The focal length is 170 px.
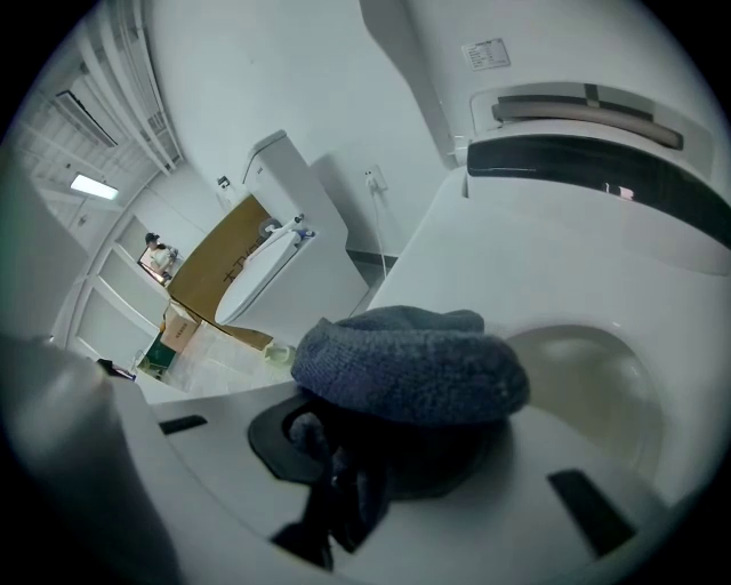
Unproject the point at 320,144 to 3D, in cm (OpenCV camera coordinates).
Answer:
(-17.2, -47.6, 46.5)

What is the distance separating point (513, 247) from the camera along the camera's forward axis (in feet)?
0.377

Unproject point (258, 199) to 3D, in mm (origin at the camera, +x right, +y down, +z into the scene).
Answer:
(-483, -376, 610)

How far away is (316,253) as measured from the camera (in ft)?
1.839

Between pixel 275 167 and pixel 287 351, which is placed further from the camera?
pixel 287 351

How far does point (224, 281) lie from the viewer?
2.264 ft

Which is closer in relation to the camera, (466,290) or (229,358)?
(466,290)

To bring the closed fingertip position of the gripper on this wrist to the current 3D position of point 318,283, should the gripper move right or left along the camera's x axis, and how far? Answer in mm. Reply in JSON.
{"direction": "left", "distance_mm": 187}

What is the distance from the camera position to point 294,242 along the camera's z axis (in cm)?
51.1

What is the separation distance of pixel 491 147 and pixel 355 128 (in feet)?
1.343

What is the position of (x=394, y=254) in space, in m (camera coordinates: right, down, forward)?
(0.098, -0.144, 0.734)

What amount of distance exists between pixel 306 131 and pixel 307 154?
93 mm

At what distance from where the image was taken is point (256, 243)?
760 mm

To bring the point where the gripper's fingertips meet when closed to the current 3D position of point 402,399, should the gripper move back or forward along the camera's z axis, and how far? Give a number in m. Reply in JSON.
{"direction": "back", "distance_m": 0.051}

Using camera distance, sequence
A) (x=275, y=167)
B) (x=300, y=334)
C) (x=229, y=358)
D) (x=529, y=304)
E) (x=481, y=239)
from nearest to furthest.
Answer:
(x=529, y=304), (x=481, y=239), (x=275, y=167), (x=300, y=334), (x=229, y=358)

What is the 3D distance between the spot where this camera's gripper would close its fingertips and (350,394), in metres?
0.046

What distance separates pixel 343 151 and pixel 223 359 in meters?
1.590

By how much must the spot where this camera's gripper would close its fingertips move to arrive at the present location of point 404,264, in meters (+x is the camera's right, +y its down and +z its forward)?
(0.037, -0.074, 0.049)

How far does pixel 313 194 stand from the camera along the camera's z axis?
1.623 feet

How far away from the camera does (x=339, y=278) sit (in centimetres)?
66.8

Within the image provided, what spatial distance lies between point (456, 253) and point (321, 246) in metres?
0.503

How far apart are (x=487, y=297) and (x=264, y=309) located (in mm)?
569

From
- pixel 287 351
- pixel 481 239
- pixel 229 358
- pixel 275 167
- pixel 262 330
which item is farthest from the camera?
pixel 229 358

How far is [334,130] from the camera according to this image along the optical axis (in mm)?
395

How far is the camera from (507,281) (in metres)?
0.111

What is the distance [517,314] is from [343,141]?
57.9 centimetres
